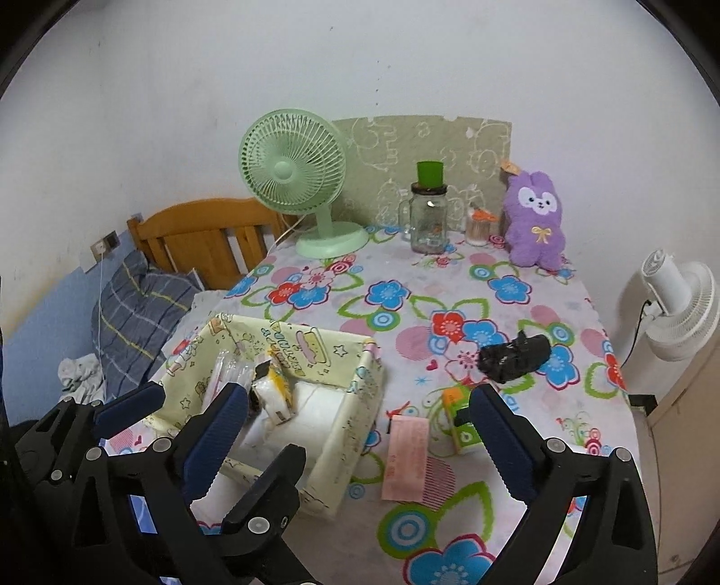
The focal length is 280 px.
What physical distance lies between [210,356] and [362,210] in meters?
0.54

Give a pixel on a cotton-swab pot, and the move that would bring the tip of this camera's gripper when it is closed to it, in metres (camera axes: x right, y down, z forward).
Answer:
[479, 227], offset (0.263, -0.212, 0.413)

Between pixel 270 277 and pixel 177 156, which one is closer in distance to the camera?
pixel 270 277

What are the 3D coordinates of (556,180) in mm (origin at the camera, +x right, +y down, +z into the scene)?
(463, -299, 472)

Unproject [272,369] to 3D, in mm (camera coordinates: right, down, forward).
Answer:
(-83, 59, 255)

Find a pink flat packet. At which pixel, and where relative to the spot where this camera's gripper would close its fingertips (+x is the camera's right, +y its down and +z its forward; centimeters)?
[405, 454], offset (4.6, 10.7, 11.3)

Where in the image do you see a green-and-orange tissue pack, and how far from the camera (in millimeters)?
(461,418), 246 millimeters

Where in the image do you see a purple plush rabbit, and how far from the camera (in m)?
[536,220], 0.449 m

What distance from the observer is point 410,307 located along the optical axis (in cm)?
43.3

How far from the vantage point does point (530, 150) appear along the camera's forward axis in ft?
1.51

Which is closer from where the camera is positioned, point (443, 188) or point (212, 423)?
point (212, 423)

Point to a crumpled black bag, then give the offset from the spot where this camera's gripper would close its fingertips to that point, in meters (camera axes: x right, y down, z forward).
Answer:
[513,355], offset (0.185, 0.020, 0.161)

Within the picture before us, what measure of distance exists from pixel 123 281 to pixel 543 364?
1431 mm

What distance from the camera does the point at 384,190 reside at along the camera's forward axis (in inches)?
25.33

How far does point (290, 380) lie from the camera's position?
1.018 ft

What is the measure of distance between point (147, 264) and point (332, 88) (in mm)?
1126

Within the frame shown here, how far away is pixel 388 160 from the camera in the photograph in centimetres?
59.1

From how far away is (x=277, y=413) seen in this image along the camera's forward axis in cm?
24.4

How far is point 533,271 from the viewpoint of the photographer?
47.6cm

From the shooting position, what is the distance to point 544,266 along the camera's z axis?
1.539 ft

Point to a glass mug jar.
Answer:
[428, 216]

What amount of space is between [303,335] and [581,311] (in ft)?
1.49

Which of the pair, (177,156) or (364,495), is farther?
(177,156)
